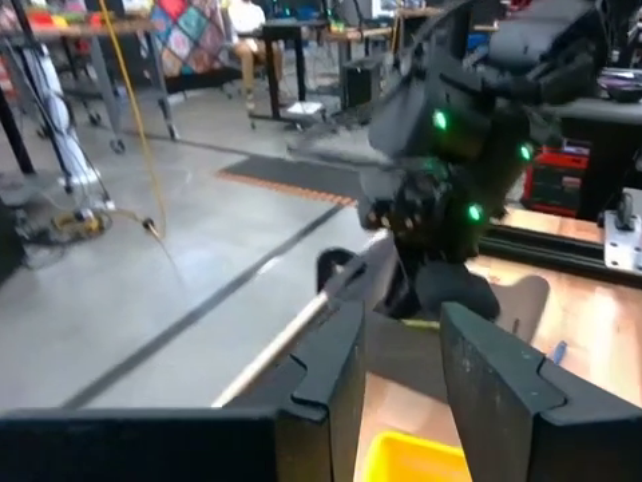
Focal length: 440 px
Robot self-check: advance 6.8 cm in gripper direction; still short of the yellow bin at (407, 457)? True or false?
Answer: true
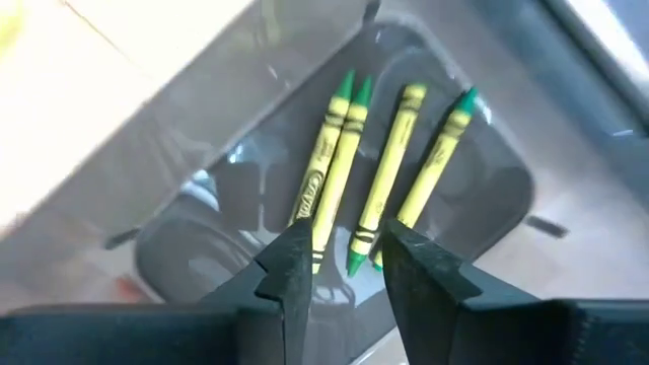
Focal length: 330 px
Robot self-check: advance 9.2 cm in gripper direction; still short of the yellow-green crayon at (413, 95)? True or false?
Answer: false
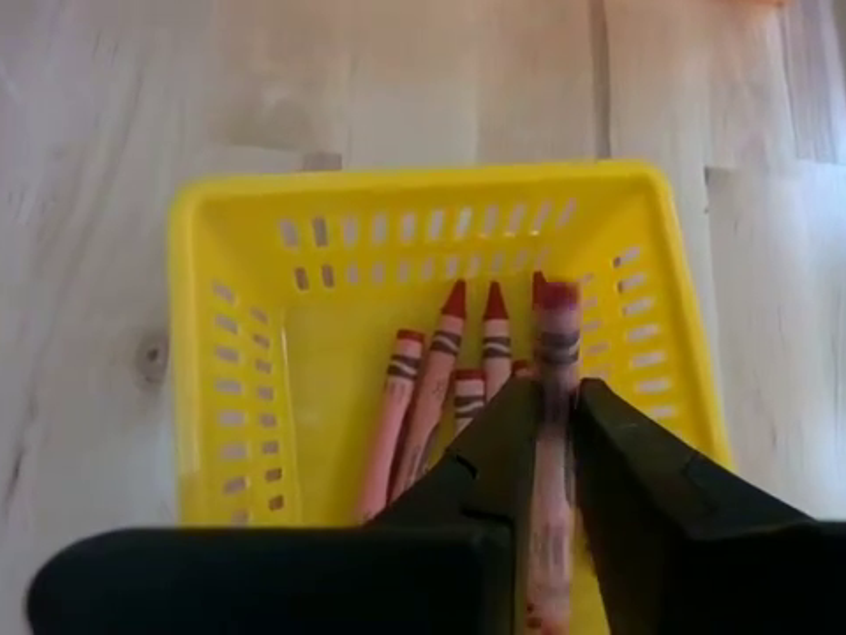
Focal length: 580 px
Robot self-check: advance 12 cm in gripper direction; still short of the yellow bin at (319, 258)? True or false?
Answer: false
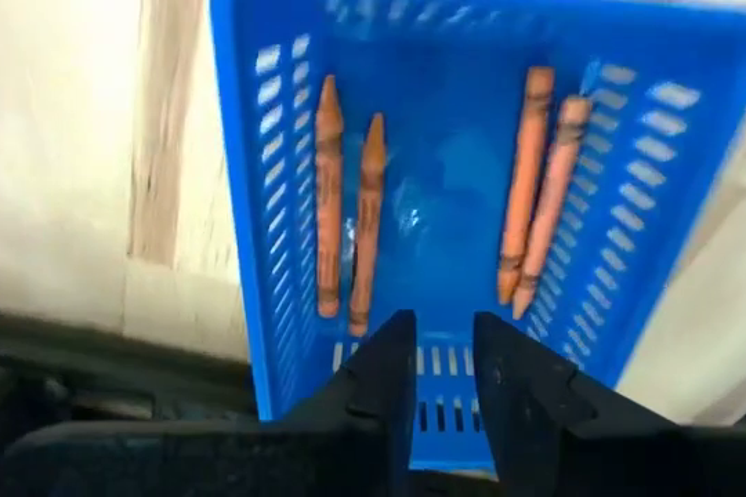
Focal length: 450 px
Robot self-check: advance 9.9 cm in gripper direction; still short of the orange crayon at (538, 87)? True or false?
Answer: false
